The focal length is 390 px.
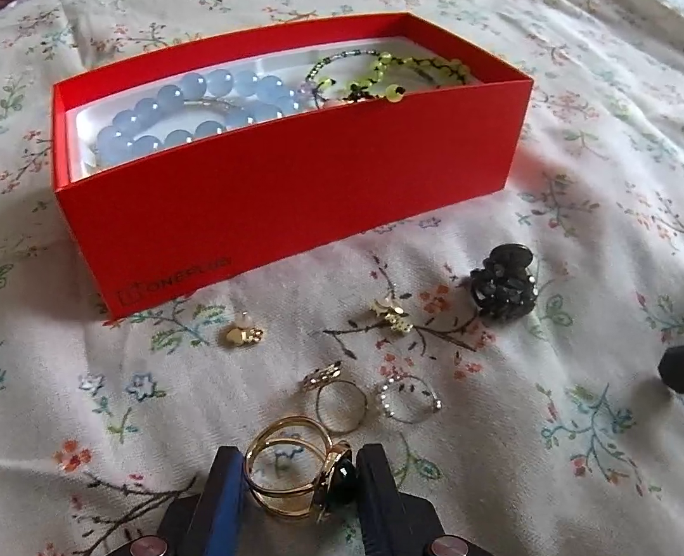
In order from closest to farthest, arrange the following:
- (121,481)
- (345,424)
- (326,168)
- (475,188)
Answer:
(121,481)
(345,424)
(326,168)
(475,188)

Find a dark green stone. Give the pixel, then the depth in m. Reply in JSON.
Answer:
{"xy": [344, 482], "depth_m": 0.108}

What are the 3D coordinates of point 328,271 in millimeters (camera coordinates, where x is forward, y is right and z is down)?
(165, -5, -2)

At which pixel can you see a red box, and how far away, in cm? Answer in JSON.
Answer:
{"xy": [293, 184], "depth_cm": 14.8}

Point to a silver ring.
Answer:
[406,400]

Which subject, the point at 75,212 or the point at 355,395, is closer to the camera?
the point at 75,212

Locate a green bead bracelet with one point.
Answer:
(387, 73)

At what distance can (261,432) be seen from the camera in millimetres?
125

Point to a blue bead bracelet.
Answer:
(191,115)

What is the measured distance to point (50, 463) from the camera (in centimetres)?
10.5

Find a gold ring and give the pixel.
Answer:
(337,400)

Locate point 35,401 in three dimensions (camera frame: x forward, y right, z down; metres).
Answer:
(0.117, -0.095, 0.036)

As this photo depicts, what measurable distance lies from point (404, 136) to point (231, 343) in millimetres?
92

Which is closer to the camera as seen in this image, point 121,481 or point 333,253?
point 121,481

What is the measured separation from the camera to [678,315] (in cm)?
16.0

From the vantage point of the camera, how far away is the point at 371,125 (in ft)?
0.481

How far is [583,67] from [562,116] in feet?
0.376

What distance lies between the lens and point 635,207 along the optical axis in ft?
0.653

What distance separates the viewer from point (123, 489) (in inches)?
4.12

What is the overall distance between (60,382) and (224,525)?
3.13 inches

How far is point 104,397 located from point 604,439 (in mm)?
159

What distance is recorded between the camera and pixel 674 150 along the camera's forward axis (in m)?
0.254

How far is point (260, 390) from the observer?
135 millimetres
